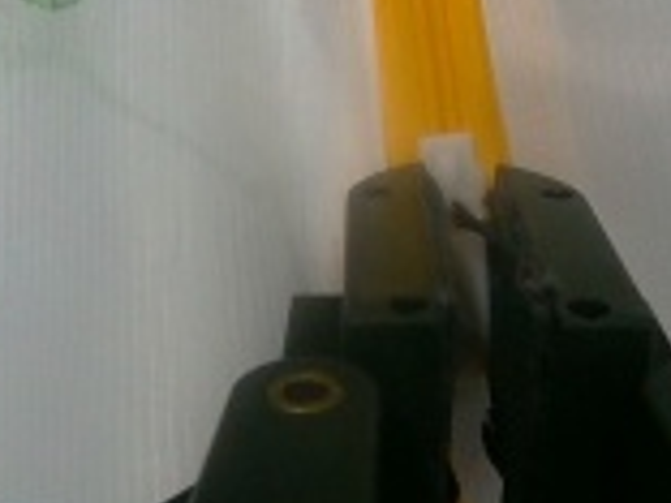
closer: the surface at x=535, y=182 or the surface at x=70, y=204: the surface at x=535, y=182
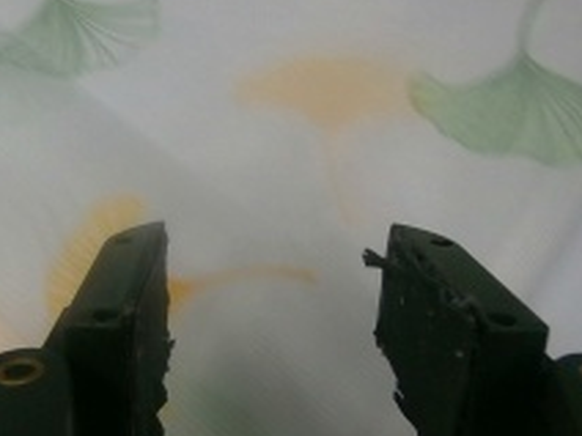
closer: the surface at x=415, y=168 or the surface at x=355, y=319: the surface at x=355, y=319
